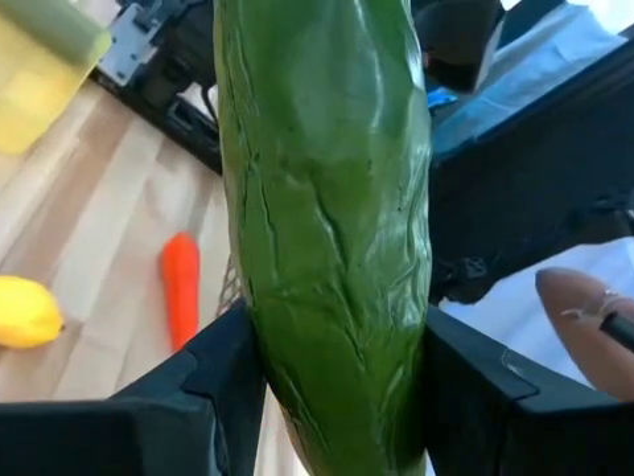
Operator: Pick the farther one: the spot at pixel [70, 392] or the spot at pixel [411, 384].
Robot: spot at pixel [70, 392]
Operator: Please determine how far apart the spot at pixel [505, 366] and the spot at pixel [411, 384] are. (Unit: inches)
Robot: 0.8
Operator: Does the camera see the spot at pixel [511, 353] from a shorter distance than the spot at pixel [1, 191]?
Robot: yes
Operator: Hey, which is nearer the camera, the spot at pixel [458, 333] or the spot at pixel [175, 21]?
Robot: spot at pixel [458, 333]
Operator: Estimate depth: the spot at pixel [505, 366]. (Unit: inches)
Robot: 2.7
